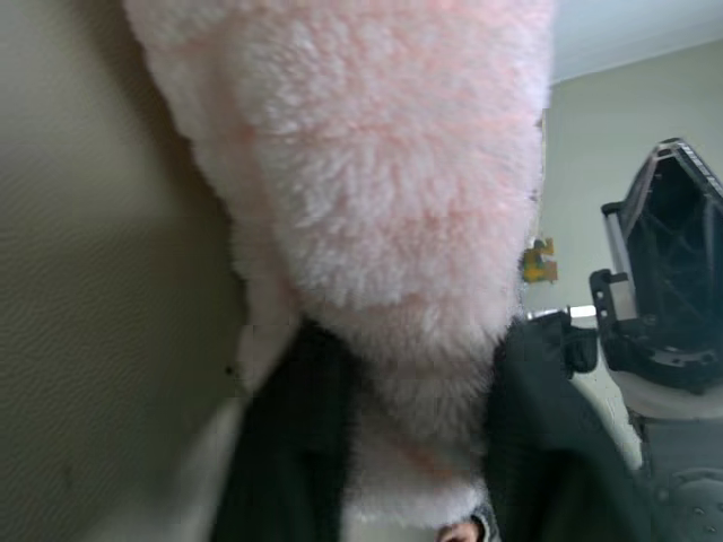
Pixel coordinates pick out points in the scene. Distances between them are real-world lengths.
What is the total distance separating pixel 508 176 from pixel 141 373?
6.7 centimetres

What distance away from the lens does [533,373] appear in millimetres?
62

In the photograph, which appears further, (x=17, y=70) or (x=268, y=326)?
(x=268, y=326)

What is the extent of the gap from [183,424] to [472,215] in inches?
2.53

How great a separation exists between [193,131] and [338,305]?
3.5 centimetres

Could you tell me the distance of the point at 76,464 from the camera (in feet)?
0.21

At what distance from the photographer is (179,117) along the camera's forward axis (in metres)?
0.07

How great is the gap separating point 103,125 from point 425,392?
66mm

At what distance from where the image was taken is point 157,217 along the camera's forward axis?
3.11 inches

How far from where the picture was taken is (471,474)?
0.08m

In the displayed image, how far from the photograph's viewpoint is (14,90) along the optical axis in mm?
61

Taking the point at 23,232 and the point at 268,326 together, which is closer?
the point at 23,232

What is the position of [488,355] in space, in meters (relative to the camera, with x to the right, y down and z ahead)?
(0.019, 0.012, 0.065)

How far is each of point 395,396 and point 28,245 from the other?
5.7cm

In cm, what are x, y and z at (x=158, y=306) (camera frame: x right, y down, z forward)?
(-3.6, 0.6, 7.9)

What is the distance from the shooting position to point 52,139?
65 mm

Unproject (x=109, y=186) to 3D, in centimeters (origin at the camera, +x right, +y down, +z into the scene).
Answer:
(-4.1, -1.4, 7.1)

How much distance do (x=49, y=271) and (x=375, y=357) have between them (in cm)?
4.9

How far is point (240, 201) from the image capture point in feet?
0.23

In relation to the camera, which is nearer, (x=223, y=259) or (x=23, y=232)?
(x=23, y=232)

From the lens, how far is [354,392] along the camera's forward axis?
6.9 centimetres
